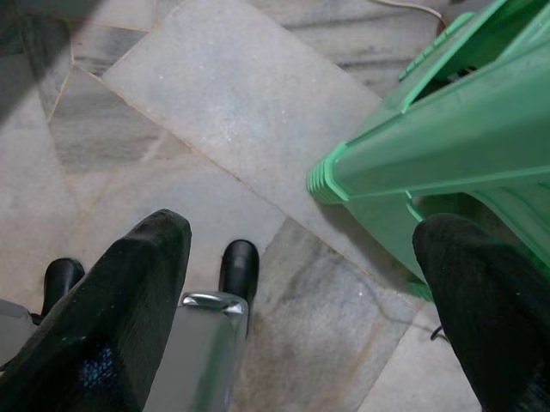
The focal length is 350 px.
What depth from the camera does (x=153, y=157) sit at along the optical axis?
2.119ft

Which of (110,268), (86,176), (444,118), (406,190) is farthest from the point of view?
(86,176)

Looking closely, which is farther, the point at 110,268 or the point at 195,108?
the point at 195,108

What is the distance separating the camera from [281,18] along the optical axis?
67.2 centimetres

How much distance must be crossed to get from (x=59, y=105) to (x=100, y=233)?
0.816 ft

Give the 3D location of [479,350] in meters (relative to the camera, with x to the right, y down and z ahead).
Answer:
(0.043, 0.031, 0.072)

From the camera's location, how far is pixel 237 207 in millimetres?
652

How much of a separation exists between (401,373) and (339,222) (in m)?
0.31

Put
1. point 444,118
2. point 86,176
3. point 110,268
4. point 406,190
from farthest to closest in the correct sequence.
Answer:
point 86,176
point 406,190
point 444,118
point 110,268

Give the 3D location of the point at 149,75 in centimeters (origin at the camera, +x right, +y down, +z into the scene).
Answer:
(-23.7, -23.9, 65.2)

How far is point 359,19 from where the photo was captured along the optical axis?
2.237 ft

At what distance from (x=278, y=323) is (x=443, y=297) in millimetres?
597

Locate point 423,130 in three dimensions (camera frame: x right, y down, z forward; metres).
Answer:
(0.120, -0.059, 0.282)

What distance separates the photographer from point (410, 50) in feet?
2.25

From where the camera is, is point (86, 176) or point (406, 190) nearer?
point (406, 190)

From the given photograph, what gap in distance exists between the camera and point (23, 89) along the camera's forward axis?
25.05 inches

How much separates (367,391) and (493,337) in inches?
27.03

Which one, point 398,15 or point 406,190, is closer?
point 406,190

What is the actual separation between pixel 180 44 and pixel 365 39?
1.180 feet

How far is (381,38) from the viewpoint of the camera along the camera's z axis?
68.3cm

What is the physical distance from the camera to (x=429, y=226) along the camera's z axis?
9.5cm

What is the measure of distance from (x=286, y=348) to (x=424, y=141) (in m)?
0.50

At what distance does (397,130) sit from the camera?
0.33 meters
